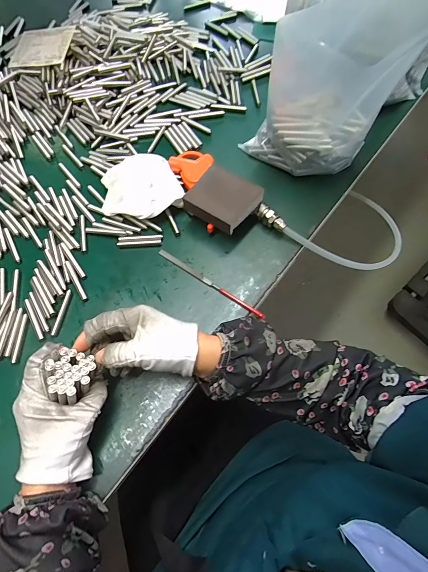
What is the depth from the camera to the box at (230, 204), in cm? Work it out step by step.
Edge pixels: (203, 174), (265, 208)
True size parallel to the image plane ≈ 9.2 cm
Size in the image = √((265 − 203)² + (208 − 174)²) = 71 px
Focal length ≈ 310 px
Distance = focal length × true size ÷ size in the image = 310 × 9.2 ÷ 71 = 40.2 cm
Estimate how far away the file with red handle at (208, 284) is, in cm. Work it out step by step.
Edge pixels: (159, 251), (265, 319)
True size parallel to the image plane ≈ 15.9 cm
Size in the image = √((265 − 159)² + (319 − 251)²) = 126 px
Distance = focal length × true size ÷ size in the image = 310 × 15.9 ÷ 126 = 39.1 cm
